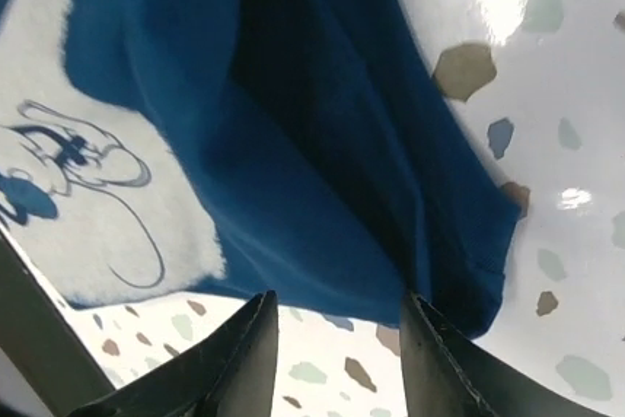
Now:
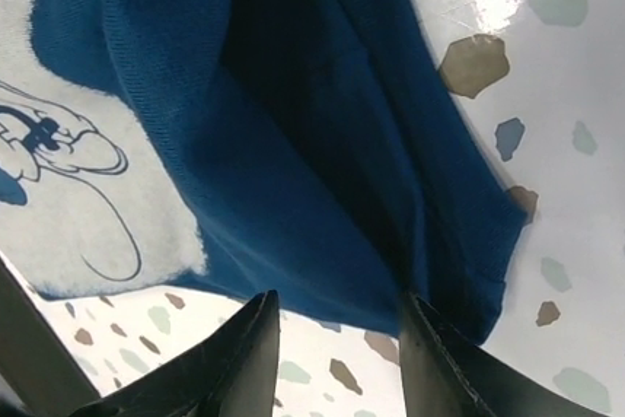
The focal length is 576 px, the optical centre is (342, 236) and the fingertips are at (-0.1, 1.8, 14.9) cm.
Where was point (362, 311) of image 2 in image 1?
[372, 304]
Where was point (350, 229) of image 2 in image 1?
[357, 227]
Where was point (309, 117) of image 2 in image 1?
[316, 125]
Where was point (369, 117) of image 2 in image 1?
[370, 123]
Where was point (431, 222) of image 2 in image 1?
[432, 220]
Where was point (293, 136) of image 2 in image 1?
[302, 143]
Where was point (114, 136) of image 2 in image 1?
[138, 150]
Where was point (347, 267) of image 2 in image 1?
[356, 262]
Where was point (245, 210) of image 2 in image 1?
[261, 211]
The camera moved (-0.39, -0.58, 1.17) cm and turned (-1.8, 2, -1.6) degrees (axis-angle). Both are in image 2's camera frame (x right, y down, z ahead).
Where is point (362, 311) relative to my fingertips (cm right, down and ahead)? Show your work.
Match in image 1: (372, 304)
Lens distortion: small
Without the rotation = (372, 304) rotated by (1.8, -2, 1.6) degrees = (350, 286)
Shift in y = 286 - 311 = -25 px
Pixels from centre = 286 - 236 = 50 px
Depth = (focal length · move down - pixels from centre · move ahead) / shift = (576 · (-0.58) - 50 · 1.17) / (-25) = (-334.08 - 58.5) / (-25) = -392.58 / (-25) = 15.7 cm
Right of the camera = (x - centre x) · depth / focal length = (362 - 342) · 15.7 / 576 = 0.5 cm
Down from the camera = (y - centre y) · depth / focal length = (311 - 236) · 15.7 / 576 = 2.0 cm
From the fingertips = (right, down, depth) - fingertips = (0.5, 2.0, 15.7) - (-0.1, 1.8, 14.9) = (0.6, 0.2, 0.8) cm
Between the fingers? yes
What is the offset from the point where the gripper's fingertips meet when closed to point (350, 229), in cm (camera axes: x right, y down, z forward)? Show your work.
Match in image 1: (357, 227)
Lens distortion: small
Without the rotation = (357, 227) rotated by (1.8, -2, 1.6) degrees = (337, 209)
Shift in y = 209 - 229 = -20 px
Pixels from centre = 209 - 236 = -27 px
Depth = (focal length · move down - pixels from centre · move ahead) / shift = (576 · (-0.58) - (-27) · 1.17) / (-20) = (-334.08 - (-31.59)) / (-20) = -302.49 / (-20) = 15.1 cm
Right of the camera = (x - centre x) · depth / focal length = (350 - 342) · 15.1 / 576 = 0.2 cm
Down from the camera = (y - centre y) · depth / focal length = (229 - 236) · 15.1 / 576 = -0.2 cm
From the fingertips = (right, down, depth) - fingertips = (0.2, -0.2, 15.1) - (-0.1, 1.8, 14.9) = (0.3, -2.0, 0.2) cm
Between the fingers? no
